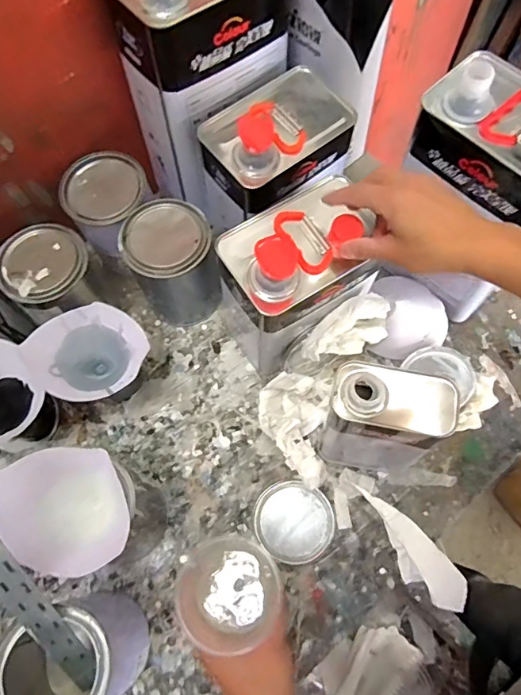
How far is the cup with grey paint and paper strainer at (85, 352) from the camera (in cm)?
57.4
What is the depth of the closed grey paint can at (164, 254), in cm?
60.8
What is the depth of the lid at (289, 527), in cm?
57.0
